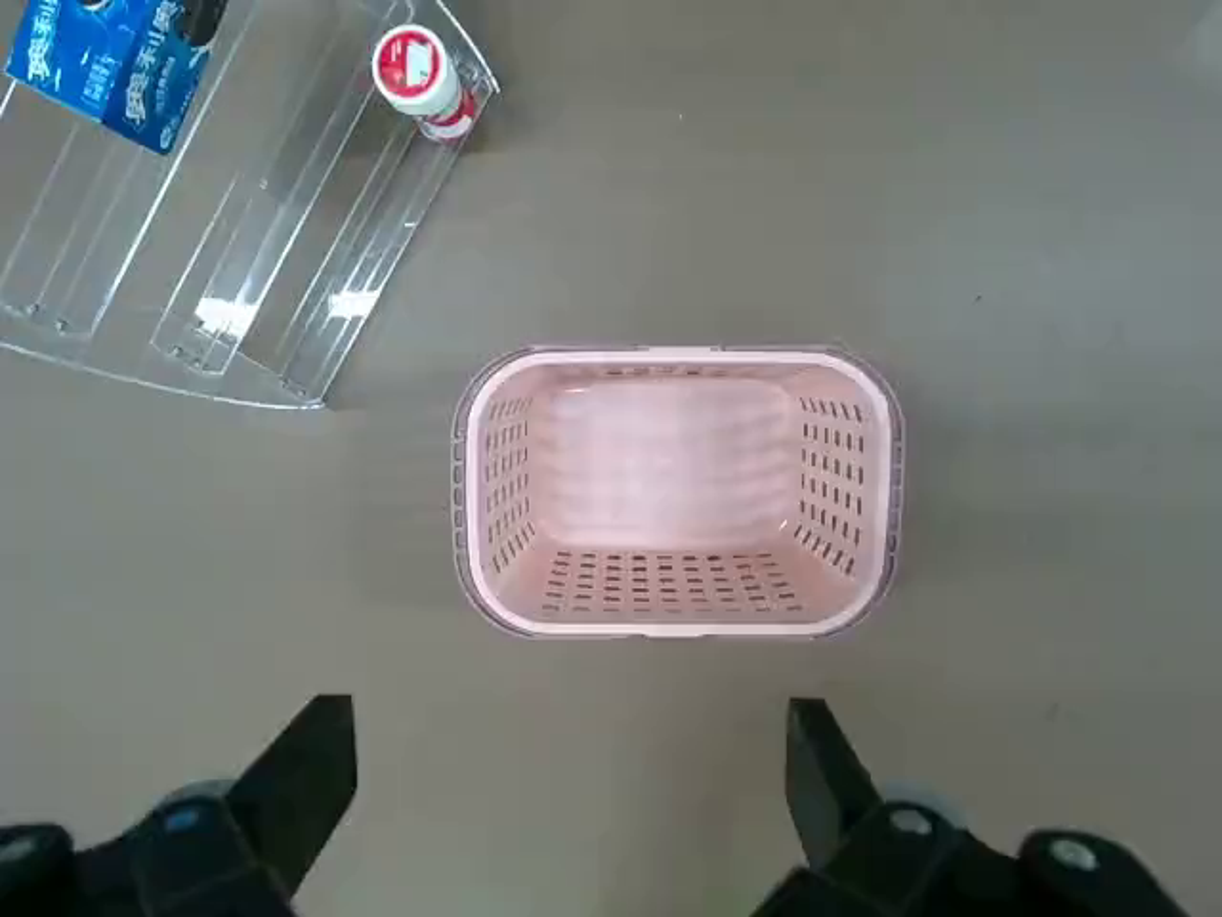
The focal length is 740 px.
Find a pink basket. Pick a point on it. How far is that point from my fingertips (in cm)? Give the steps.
Where the fingertips would meet: pixel (575, 709), depth ≈ 15.6 cm
Pink basket: pixel (673, 491), depth ≈ 66.7 cm
Forward = object depth − fingertip depth = 66.7 − 15.6 = 51.1 cm
Right of the fingertips ≈ 6.1 cm
Down from the fingertips ≈ -3.0 cm
Straight-line distance = √(forward² + right² + down²) = √(51.1² + 6.1² + (-3.0)²) = 51.6 cm
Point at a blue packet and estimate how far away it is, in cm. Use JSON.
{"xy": [125, 62], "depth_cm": 38.1}
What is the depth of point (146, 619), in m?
0.69
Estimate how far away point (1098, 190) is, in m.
0.63
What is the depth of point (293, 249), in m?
0.64
